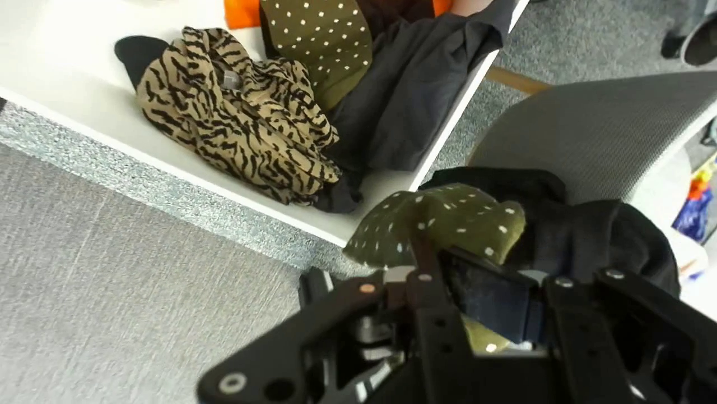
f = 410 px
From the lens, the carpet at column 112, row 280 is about forty-seven inches away.
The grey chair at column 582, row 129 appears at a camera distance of twenty-three inches.
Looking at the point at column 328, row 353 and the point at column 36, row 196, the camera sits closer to the point at column 328, row 353.
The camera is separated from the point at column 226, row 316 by fifty-two inches.
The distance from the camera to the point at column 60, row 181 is forty-two inches.
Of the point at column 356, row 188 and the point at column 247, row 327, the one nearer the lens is the point at column 356, row 188.
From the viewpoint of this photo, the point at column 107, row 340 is forty-nine inches away.
